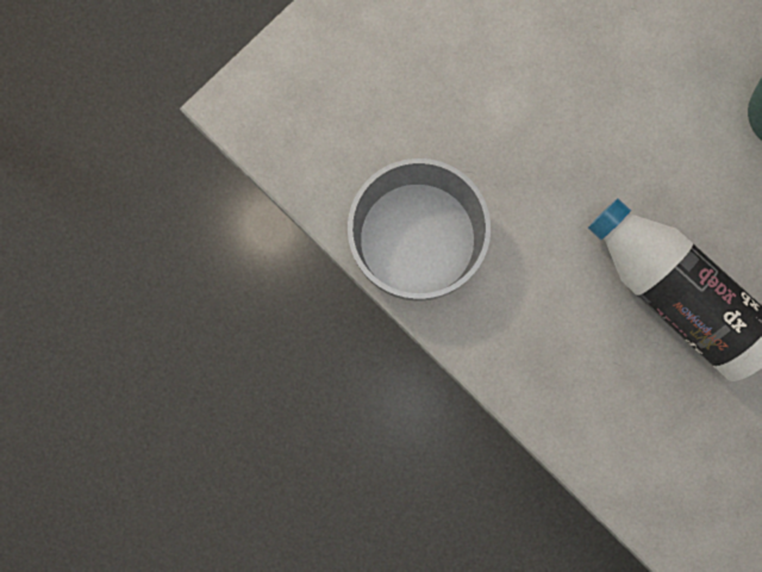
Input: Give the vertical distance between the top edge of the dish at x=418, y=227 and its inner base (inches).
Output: 1.6
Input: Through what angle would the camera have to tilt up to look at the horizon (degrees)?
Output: 82
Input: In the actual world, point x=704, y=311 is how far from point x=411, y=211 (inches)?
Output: 8.6
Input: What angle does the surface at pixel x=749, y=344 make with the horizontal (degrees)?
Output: 19
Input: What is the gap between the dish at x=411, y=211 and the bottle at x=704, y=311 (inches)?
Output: 2.9
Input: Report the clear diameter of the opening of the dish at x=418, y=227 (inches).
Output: 3.7
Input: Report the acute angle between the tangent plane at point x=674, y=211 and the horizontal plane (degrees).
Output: 0
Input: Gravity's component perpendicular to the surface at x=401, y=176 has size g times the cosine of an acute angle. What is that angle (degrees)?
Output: 84
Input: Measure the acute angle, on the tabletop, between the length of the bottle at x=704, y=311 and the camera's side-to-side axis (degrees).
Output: 45
